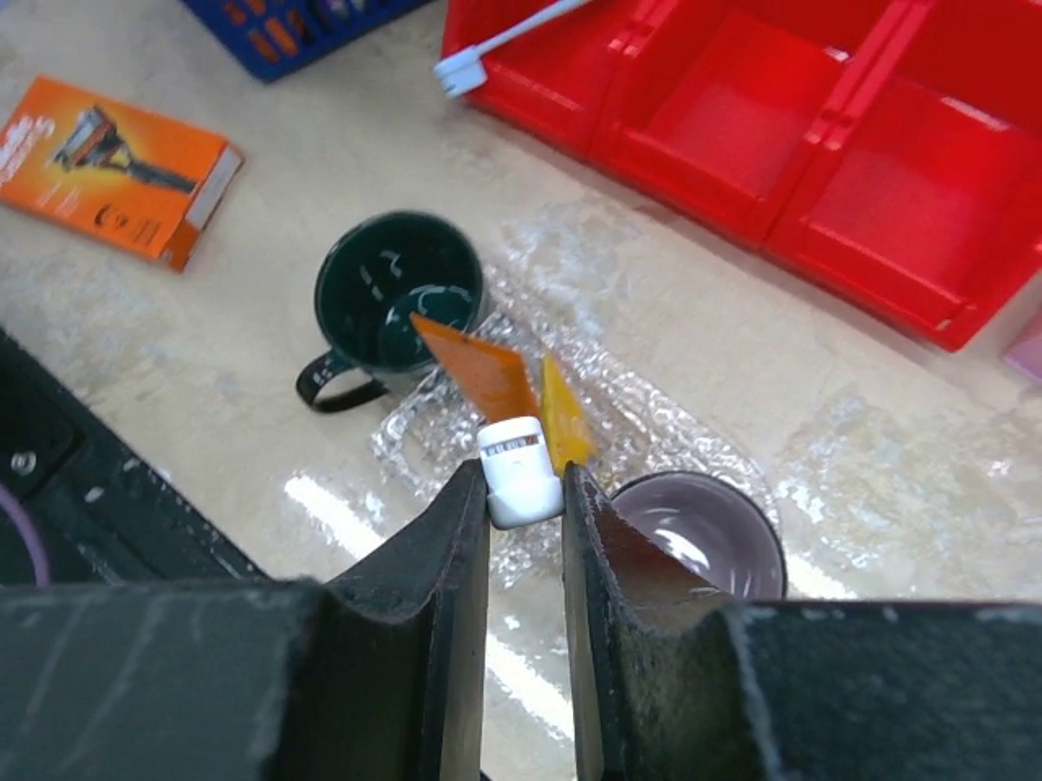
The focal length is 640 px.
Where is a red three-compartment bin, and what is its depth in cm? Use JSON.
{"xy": [761, 85], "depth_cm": 42.6}
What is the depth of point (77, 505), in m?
0.405
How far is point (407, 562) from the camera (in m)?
0.088
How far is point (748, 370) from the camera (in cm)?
38.2
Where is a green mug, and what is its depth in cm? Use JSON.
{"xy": [402, 264], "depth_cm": 37.0}
